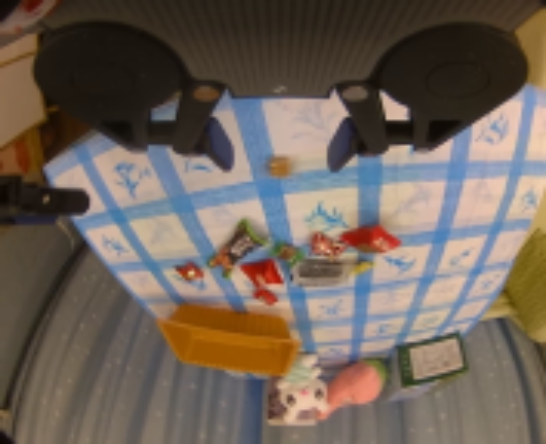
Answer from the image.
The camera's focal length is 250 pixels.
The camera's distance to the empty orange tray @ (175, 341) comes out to 49.1 cm.
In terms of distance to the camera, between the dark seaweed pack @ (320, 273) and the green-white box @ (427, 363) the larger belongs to the green-white box.
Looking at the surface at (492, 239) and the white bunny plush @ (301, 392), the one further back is the white bunny plush @ (301, 392).
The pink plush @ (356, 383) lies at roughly 58.1 cm from the camera.
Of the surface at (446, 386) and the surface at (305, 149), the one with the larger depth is the surface at (446, 386).
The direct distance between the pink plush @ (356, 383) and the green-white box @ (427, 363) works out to 20.4 cm.
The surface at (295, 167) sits 27.5 cm from the camera.
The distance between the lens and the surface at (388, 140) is 8.6 cm.
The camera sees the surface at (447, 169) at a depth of 25.8 cm.
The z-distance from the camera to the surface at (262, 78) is 5.5 cm.
